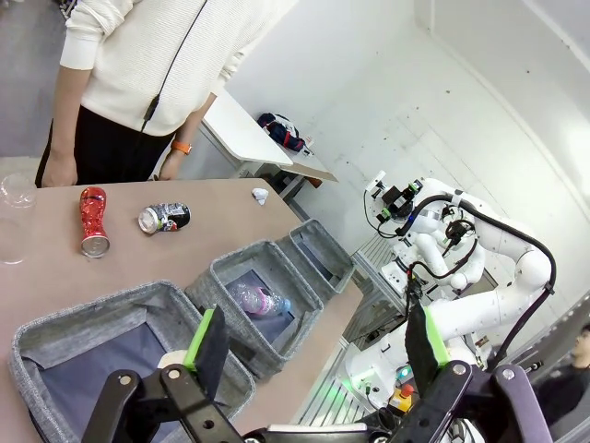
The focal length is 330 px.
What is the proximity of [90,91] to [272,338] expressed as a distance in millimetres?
667

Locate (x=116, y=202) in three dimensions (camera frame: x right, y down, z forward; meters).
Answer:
(-0.372, -0.050, 0.612)

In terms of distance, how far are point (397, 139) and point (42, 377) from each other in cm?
377.1

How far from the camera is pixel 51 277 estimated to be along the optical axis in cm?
39.6

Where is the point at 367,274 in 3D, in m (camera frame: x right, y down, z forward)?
(0.424, 0.294, 2.040)

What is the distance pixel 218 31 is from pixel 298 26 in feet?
6.185

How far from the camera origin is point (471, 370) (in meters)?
0.090

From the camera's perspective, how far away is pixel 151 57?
1.933 ft

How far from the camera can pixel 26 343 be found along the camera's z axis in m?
0.272

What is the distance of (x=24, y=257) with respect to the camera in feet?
1.230

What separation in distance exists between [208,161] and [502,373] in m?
2.564

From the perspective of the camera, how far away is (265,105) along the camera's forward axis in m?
2.815

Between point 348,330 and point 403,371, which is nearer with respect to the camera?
point 403,371

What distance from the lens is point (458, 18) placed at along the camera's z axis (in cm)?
244.3

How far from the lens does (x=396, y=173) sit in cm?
362.0

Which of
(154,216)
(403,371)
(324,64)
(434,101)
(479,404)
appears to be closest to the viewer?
(479,404)

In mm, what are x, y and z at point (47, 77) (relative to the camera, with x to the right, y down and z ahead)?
(-1324, -784, 1269)

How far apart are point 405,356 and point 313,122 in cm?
334.4

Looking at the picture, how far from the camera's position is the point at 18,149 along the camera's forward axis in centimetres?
142.4

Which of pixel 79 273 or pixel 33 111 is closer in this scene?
pixel 79 273

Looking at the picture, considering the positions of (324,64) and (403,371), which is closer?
(403,371)

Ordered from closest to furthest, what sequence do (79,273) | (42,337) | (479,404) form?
(479,404)
(42,337)
(79,273)

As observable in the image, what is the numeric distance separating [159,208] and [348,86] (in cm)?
357.5
